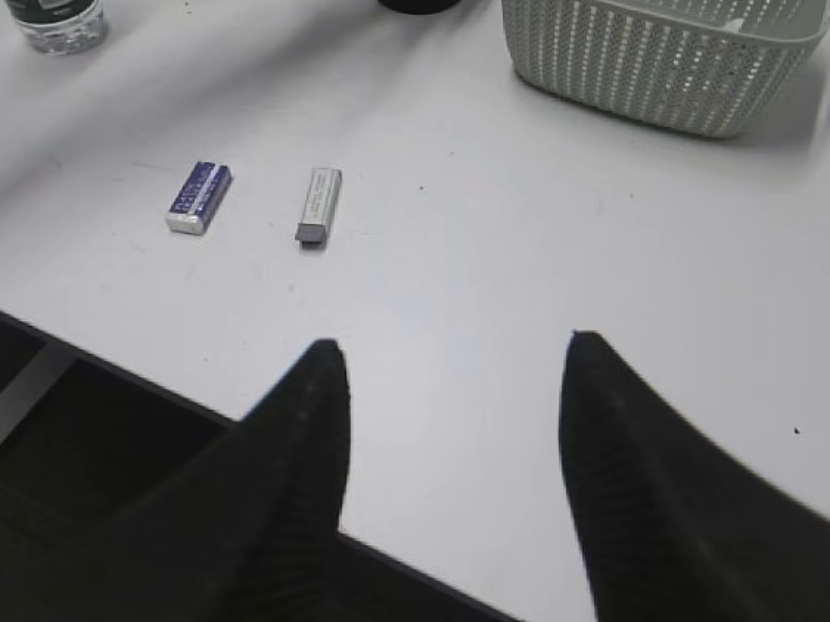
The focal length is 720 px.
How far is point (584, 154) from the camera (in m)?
0.465
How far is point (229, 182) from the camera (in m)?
0.442
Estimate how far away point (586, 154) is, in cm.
46.5
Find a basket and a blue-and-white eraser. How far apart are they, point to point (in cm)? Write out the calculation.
Basket: pixel (674, 21), depth ~ 40.6 cm
Blue-and-white eraser: pixel (192, 210), depth ~ 41.4 cm
Gap in the image plane ~ 29.2 cm
Depth gap = 41.4 - 40.6 = 0.8 cm
Total distance = sqrt(gap in the image plane**2 + depth gap**2) = sqrt(29.2**2 + 0.8**2) = 29.2 cm
